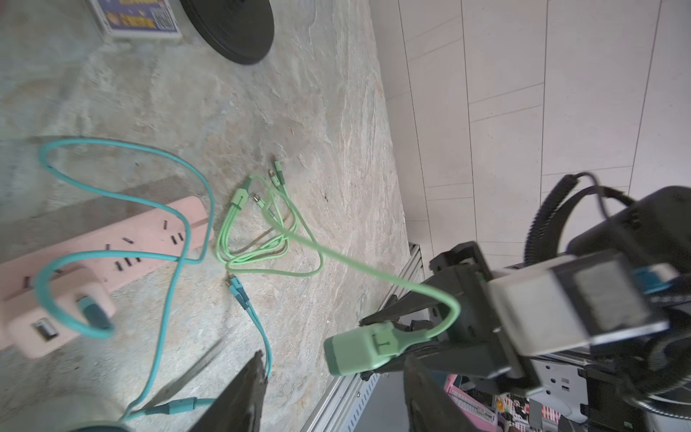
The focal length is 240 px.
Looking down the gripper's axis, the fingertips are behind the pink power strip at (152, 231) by 116 mm.
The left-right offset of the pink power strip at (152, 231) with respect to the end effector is 152 mm to the left.
